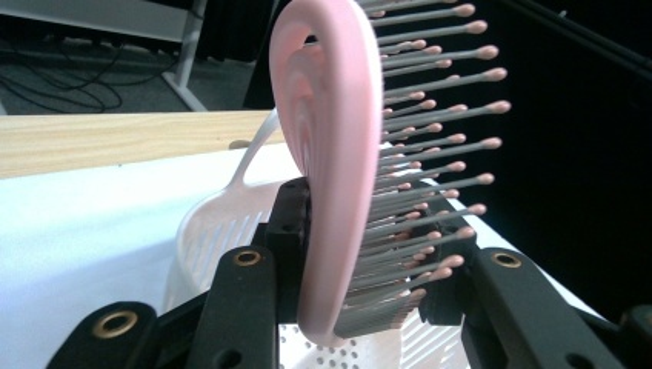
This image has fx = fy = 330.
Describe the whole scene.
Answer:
A black gripper holds a pink hairbrush with grey, round-tipped bristles above a white plastic basket. The basket sits on a white surface with a wooden strip behind it. Dark cables lie on the floor in the background.
For this image, is the camera closer to the spot at x=80, y=259 or not, when compared with the spot at x=512, y=180? Return a boolean.
Answer:
true
closer one? the spot at x=609, y=272 / the basket at pixel x=223, y=223
Reply in plain English.
Answer:
Measured from the camera, the closer of the spot at x=609, y=272 and the basket at pixel x=223, y=223 is the basket at pixel x=223, y=223.
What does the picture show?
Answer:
It shows a pink hairbrush held between black gripper fingers over a white plastic basket.
Could you estimate how far the spot at x=532, y=275 is from the camera? Reply in plain English.
Answer:
From where the picture was taken, the spot at x=532, y=275 is about 7 centimetres away.
Distance of the basket at pixel x=223, y=223 relative to the spot at x=532, y=275? Reply in plain English.
Answer:
The direct distance between the spot at x=532, y=275 and the basket at pixel x=223, y=223 works out to 12 centimetres.
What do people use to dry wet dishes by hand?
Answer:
A dish towel
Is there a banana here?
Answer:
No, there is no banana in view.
